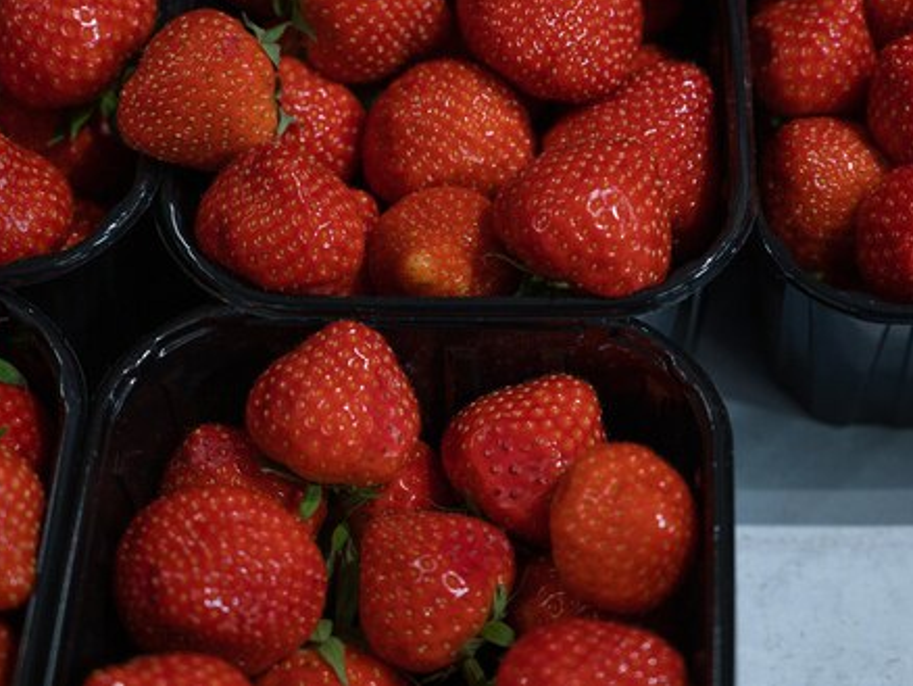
> To grasp the ripe red strawberry at (219,572), what opening width is needed?
A. 5.8 cm
B. 8.4 cm
C. 4.0 cm
C.
> Camera distance of the ripe red strawberry at (219,572)?
A. 85.3 cm
B. 43.7 cm
B.
